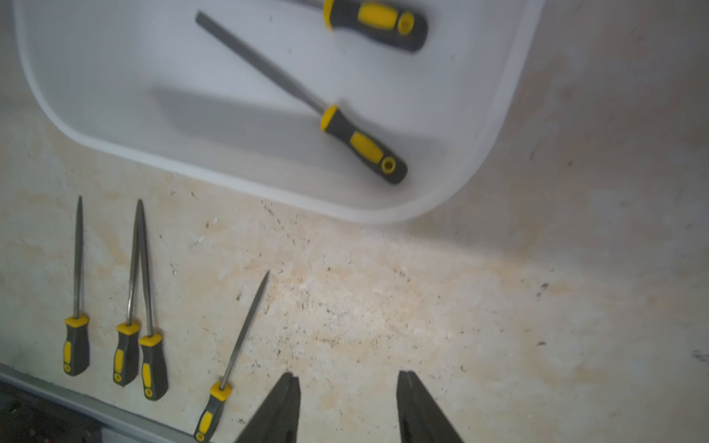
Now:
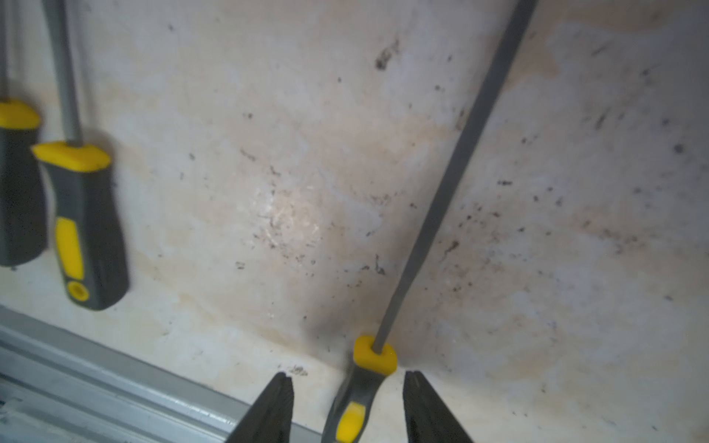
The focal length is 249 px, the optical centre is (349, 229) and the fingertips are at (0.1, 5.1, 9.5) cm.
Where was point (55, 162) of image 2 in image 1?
[144, 344]
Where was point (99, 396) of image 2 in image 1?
out of view
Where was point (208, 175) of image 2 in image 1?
[194, 337]
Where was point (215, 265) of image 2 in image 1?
[199, 372]
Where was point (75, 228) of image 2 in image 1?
[149, 366]
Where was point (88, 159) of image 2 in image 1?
[155, 340]
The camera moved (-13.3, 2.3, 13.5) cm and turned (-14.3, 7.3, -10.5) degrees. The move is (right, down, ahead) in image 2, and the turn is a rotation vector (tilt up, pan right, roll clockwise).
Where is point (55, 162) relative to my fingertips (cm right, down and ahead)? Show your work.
Same point in image 1: (144, 344)
Lens distortion: small, but non-square pixels can throw off triangulation
Estimated depth: about 7.7 cm
Right of the camera = (x - centre x) * depth / focal length = (55 - 349) * 7.7 / 249 = -9.1 cm
Down from the camera = (y - centre y) * depth / focal length = (162 - 229) * 7.7 / 249 = -2.1 cm
From the fingertips = (right, down, depth) - fingertips = (-9.1, -2.1, 7.7) - (0.1, 5.1, 9.5) = (-9.2, -7.2, -1.8) cm
Would the fingertips close on that exact spot? no
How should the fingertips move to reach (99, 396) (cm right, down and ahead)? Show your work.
Same point in image 1: out of view, so can't triangulate
Estimated depth: about 13.6 cm
Right of the camera: about -13.7 cm
Down from the camera: about 8.5 cm
From the fingertips = (right, down, depth) - fingertips = (-13.7, 8.5, 13.6) - (0.1, 5.1, 9.5) = (-13.8, 3.4, 4.1) cm
Would the fingertips close on that exact spot? no
